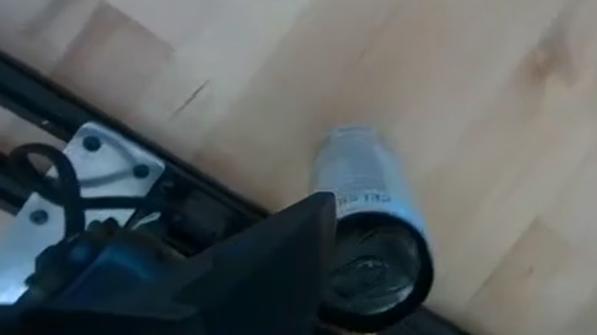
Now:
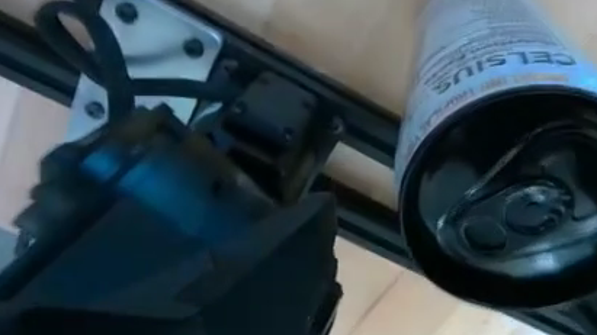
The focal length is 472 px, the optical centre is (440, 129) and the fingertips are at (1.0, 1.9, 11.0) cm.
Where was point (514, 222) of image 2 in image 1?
[358, 280]
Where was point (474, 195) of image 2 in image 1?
[341, 263]
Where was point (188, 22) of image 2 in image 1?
[139, 153]
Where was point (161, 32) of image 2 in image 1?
[117, 159]
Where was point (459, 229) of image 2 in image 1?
[330, 286]
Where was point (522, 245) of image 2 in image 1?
[364, 294]
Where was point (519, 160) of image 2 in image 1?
[362, 246]
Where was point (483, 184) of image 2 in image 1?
[346, 258]
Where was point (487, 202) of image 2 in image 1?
[346, 267]
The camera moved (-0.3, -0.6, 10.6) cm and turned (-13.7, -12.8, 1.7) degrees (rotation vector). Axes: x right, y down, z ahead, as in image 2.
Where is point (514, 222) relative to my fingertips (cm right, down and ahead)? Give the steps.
Match in image 1: (358, 280)
Lens distortion: small
Without the rotation = (358, 280) rotated by (13.7, 12.8, -1.7) degrees = (469, 162)
Parallax in y = 162 - 222 = -60 px
Pixels from centre = 162 - 129 = 33 px
Depth = (focal length * move down - pixels from centre * move ahead) / parallax = (472 * (-0.6) - 33 * 10.6) / (-60) = (-283.2 - 349.8) / (-60) = -633 / (-60) = 10.6 cm
Right of the camera = (x - centre x) * depth / focal length = (514 - 440) * 10.6 / 472 = 1.7 cm
Down from the camera = (y - centre y) * depth / focal length = (222 - 129) * 10.6 / 472 = 2.1 cm
From the fingertips = (right, down, depth) - fingertips = (1.7, 2.1, 10.6) - (1.0, 1.9, 11.0) = (0.7, 0.2, -0.4) cm
Between the fingers? yes
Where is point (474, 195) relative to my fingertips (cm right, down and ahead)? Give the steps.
Match in image 1: (341, 263)
Lens distortion: small
Without the rotation = (341, 263) rotated by (13.7, 12.8, -1.7) degrees = (452, 146)
Parallax in y = 146 - 195 = -49 px
Pixels from centre = 146 - 129 = 17 px
Depth = (focal length * move down - pixels from centre * move ahead) / parallax = (472 * (-0.6) - 17 * 10.6) / (-49) = (-283.2 - 180.2) / (-49) = -463.4 / (-49) = 9.5 cm
Right of the camera = (x - centre x) * depth / focal length = (474 - 440) * 9.5 / 472 = 0.7 cm
Down from the camera = (y - centre y) * depth / focal length = (195 - 129) * 9.5 / 472 = 1.3 cm
From the fingertips = (right, down, depth) - fingertips = (0.7, 1.3, 9.5) - (1.0, 1.9, 11.0) = (-0.3, -0.6, -1.5) cm
Between the fingers? maybe
